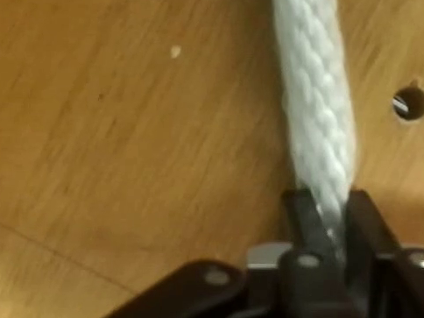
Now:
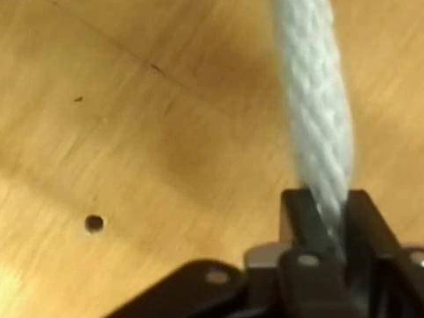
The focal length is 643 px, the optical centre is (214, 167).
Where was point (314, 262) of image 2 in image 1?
on the gripper
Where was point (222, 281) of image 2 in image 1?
on the gripper
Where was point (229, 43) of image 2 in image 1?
hidden
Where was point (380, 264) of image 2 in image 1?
on the gripper
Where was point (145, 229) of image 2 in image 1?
out of view
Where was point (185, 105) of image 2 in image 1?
out of view
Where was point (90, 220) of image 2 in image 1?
out of view
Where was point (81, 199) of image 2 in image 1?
out of view
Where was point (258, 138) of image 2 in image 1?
out of view
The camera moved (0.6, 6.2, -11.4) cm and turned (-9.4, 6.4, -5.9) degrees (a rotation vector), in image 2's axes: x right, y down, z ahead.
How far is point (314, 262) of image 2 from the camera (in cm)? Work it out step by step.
In image 1: it moves with the camera, so can't triangulate
Estimated depth ≈ 12.6 cm
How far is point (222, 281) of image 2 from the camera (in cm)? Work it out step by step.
In image 1: it moves with the camera, so can't triangulate
Estimated depth ≈ 11.8 cm
